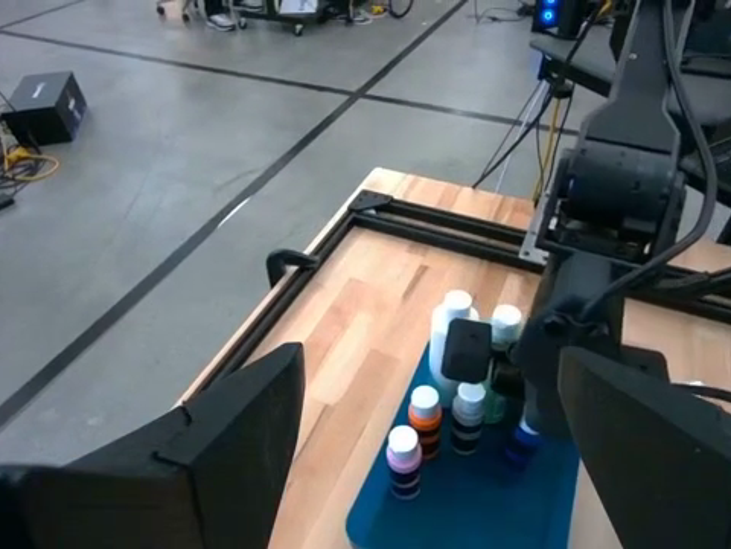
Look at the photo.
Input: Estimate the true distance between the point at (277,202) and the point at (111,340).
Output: around 1.05 meters
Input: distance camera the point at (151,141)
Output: around 3.05 meters
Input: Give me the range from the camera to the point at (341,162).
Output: around 2.84 meters
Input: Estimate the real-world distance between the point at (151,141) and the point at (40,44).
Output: around 2.18 meters
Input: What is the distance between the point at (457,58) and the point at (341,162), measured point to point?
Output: around 1.94 meters
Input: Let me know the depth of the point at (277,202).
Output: around 2.55 meters
